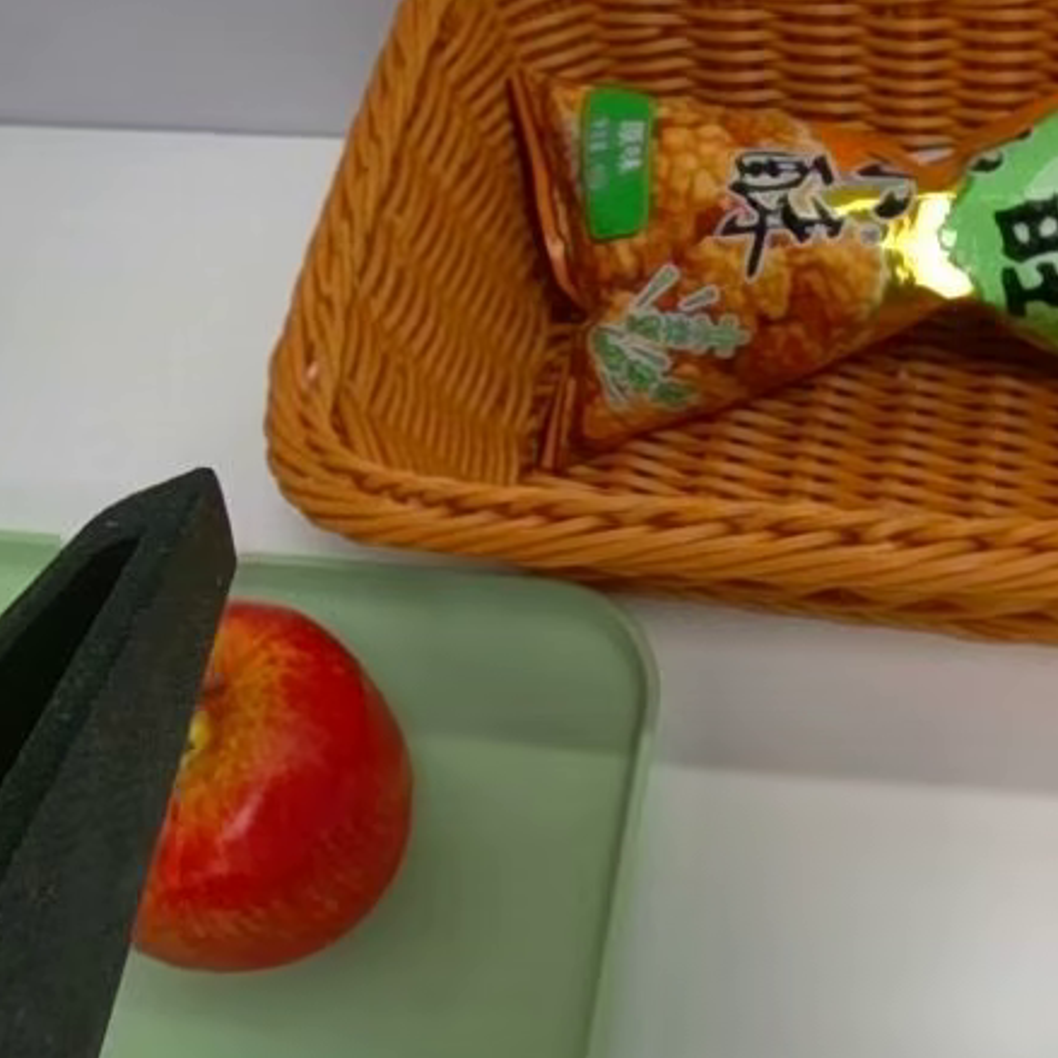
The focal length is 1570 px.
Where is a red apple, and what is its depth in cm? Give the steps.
Location: (285, 820)
Endpoints: (247, 967), (338, 642)
Size in pixels = sqrt((338 - 247)^2 + (967 - 642)^2) = 337 px
Real size: about 7.1 cm
Depth = focal length * real size / size in pixels = 1570 * 7.1 / 337 = 33.1 cm
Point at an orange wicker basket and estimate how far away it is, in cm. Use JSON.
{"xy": [938, 18], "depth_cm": 41.0}
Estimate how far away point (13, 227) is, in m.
0.497
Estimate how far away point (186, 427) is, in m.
0.449
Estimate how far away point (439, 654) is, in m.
0.399
